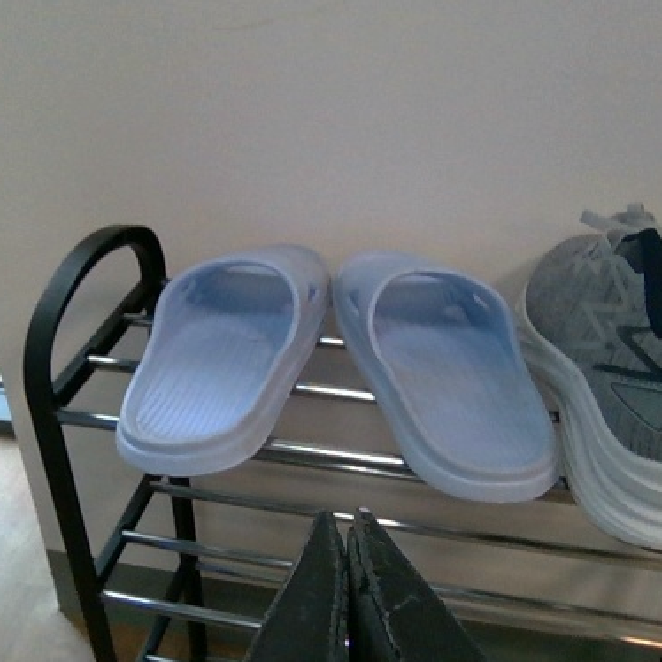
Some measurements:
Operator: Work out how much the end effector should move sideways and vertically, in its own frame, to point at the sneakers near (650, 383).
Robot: 14.6 cm right, 8.4 cm down.
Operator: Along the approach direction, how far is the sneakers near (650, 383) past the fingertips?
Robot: 18.1 cm.
